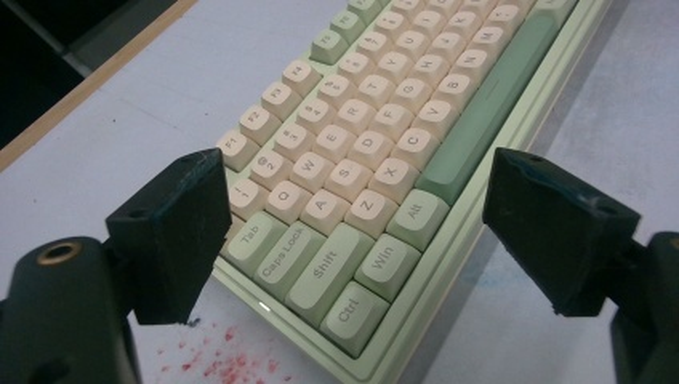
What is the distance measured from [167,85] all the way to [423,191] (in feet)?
0.892

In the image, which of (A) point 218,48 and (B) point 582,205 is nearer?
(B) point 582,205

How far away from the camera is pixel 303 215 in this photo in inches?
6.10

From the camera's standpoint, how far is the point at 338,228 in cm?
14.6

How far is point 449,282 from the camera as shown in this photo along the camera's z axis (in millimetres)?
139

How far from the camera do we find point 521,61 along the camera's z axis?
16.5cm

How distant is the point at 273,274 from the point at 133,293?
0.236ft

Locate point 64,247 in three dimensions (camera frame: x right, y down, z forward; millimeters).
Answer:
(-55, 11, 69)

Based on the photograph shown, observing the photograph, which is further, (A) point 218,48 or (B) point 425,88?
(A) point 218,48

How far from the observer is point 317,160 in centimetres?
16.7

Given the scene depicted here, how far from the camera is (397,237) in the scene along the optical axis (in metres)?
0.141

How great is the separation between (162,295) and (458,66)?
16.4 centimetres

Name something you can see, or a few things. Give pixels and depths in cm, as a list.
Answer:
- keyboard [361,136]: 16.8 cm

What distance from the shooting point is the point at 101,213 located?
9.61 inches

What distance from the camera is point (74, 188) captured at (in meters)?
0.271

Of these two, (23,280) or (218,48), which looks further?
(218,48)

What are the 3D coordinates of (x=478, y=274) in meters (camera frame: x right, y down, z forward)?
(0.059, 0.035, 0.147)

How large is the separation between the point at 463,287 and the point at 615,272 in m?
0.080
